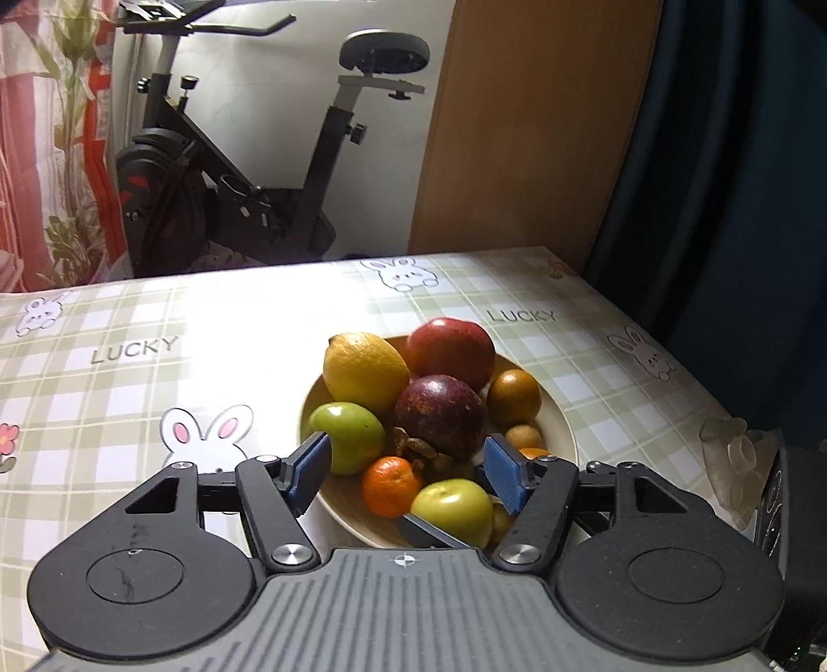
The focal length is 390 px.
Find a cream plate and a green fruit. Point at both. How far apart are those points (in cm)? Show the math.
Cream plate: pixel (340, 498), depth ~ 22.1 cm
Green fruit: pixel (357, 434), depth ~ 21.5 cm
Offset in the image plane ~ 4.3 cm
Depth offset = 22.1 - 21.5 = 0.6 cm
Total distance = sqrt(offset in the image plane**2 + depth offset**2) = sqrt(4.3**2 + 0.6**2) = 4.3 cm
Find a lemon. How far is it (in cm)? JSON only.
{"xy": [366, 371], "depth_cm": 24.3}
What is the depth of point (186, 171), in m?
0.87
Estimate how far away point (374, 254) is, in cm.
138.8
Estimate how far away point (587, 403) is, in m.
0.33
